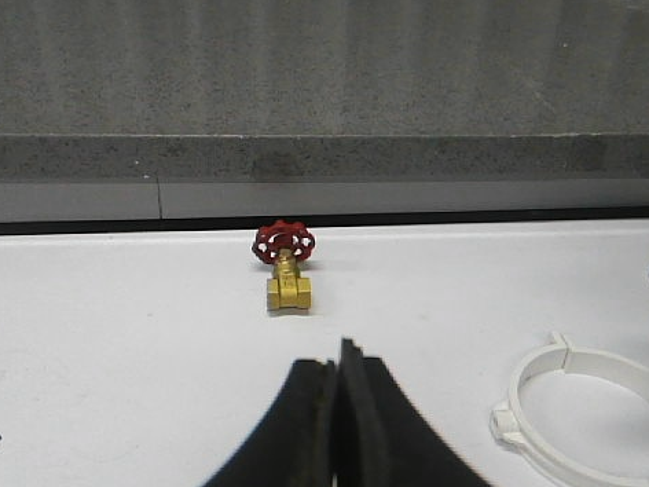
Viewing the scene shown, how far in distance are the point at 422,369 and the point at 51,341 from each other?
0.268 metres

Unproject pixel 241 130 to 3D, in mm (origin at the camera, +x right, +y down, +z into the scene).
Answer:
(-71, -97, 576)

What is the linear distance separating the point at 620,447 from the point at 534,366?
75 millimetres

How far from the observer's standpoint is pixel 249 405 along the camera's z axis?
450 millimetres

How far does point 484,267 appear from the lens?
584mm

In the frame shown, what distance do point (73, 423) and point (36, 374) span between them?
55 mm

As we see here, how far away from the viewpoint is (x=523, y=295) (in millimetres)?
553

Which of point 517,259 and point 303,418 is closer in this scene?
point 303,418

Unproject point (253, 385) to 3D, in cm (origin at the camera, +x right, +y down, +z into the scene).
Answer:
(-4.9, 9.8, 46.4)

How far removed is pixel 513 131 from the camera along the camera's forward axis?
59.1cm

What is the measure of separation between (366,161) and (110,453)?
12.38 inches

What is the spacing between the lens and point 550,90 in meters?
0.671

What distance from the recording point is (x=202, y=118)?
59.1 centimetres

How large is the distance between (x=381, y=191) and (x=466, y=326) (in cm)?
16.0

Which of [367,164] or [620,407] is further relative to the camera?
[367,164]

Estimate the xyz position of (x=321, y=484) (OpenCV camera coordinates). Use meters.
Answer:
(0.000, 0.028, 0.078)

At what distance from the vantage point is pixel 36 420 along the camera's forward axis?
433mm

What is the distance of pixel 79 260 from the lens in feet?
1.884

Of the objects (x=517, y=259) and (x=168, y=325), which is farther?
(x=517, y=259)

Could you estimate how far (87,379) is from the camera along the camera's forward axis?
0.464m

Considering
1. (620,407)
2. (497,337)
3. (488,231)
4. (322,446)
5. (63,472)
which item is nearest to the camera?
(322,446)

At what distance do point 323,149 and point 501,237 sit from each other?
18.5cm

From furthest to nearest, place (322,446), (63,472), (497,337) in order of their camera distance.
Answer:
(497,337) → (63,472) → (322,446)
